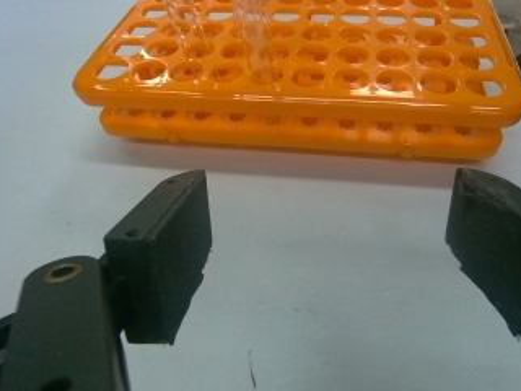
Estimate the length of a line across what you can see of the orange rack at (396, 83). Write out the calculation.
True size ≈ 23.8 cm
Edges: (75, 79), (520, 79)
Size in the image = 520 - 75 = 445 px
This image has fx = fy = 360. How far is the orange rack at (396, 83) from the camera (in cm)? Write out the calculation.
Depth = focal length · true size / size in the image = 360 · 23.8 / 445 = 19.3 cm
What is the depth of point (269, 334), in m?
0.15
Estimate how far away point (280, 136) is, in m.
0.20
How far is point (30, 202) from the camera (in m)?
0.20
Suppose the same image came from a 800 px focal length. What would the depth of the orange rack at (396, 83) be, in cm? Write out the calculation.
Depth = focal length · true size / size in the image = 800 · 23.8 / 445 = 42.8 cm
